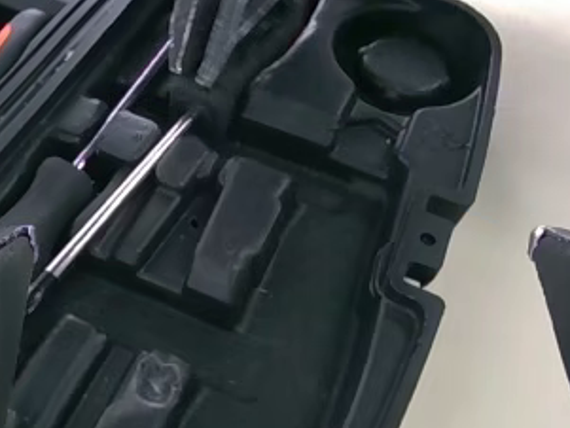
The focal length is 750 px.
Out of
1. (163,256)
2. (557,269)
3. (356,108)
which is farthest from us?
(356,108)

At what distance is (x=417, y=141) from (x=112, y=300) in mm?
114

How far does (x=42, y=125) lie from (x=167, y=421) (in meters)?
0.111

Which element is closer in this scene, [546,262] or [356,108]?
[546,262]

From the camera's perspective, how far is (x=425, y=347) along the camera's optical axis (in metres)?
0.199

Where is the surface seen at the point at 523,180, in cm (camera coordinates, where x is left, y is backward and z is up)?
(-8.8, -28.5, 1.2)

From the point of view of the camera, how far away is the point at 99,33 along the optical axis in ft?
0.872

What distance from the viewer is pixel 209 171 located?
242 mm

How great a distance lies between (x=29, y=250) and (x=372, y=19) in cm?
22.9

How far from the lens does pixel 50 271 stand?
0.687 feet

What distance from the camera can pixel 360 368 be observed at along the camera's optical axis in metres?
0.201

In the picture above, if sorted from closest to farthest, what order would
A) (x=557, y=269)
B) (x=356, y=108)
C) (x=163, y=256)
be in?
(x=557, y=269) < (x=163, y=256) < (x=356, y=108)

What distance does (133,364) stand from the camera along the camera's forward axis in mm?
201

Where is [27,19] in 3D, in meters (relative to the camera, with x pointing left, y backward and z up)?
(0.095, -0.270, 0.072)

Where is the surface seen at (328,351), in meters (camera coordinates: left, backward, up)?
(-0.012, -0.223, -0.041)

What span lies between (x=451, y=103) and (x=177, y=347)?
139mm

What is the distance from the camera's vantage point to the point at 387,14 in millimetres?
305

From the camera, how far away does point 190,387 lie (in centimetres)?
20.3

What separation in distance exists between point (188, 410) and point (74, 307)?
1.75 inches

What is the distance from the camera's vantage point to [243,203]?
23.1 centimetres

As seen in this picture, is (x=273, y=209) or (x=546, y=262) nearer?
(x=546, y=262)

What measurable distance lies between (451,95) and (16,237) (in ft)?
0.720
